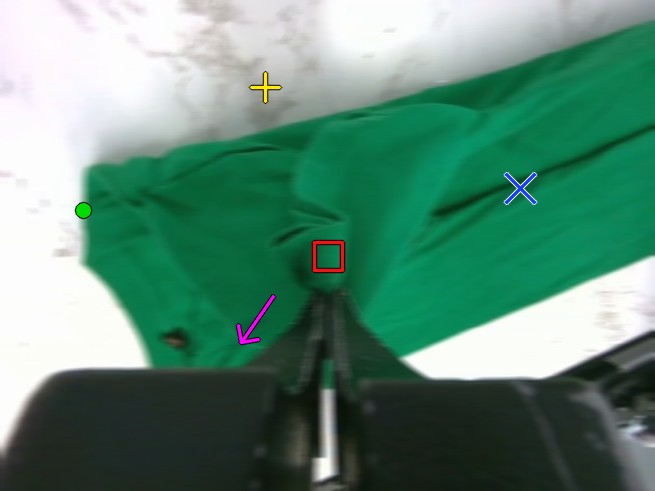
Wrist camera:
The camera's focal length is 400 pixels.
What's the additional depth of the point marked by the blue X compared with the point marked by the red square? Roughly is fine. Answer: 0.19 m
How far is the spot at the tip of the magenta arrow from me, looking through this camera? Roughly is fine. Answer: 0.30 m
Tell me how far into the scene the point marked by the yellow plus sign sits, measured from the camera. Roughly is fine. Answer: 0.26 m
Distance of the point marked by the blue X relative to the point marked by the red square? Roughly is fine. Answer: 0.25 m
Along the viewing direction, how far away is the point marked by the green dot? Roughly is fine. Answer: 0.24 m
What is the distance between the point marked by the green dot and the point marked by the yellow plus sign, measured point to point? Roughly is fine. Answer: 0.14 m
